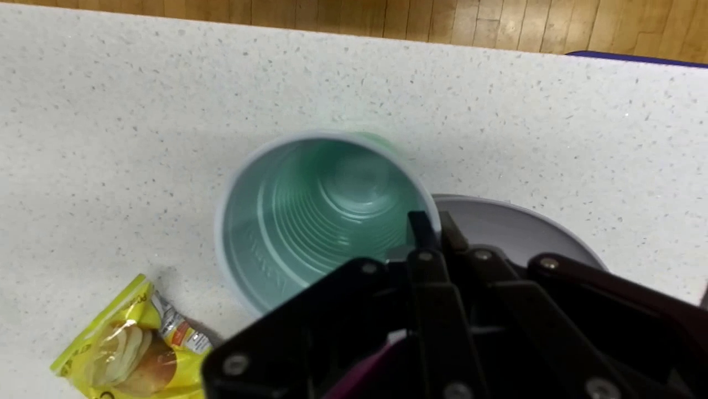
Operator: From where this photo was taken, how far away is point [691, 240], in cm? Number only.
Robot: 28.6
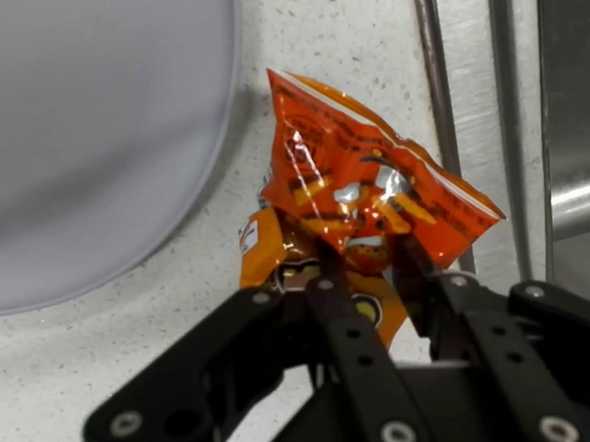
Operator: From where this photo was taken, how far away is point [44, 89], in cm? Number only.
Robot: 17.7
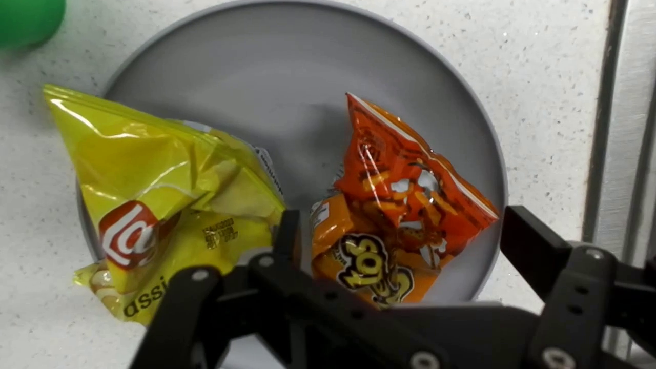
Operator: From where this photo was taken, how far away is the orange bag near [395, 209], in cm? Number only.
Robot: 18.1
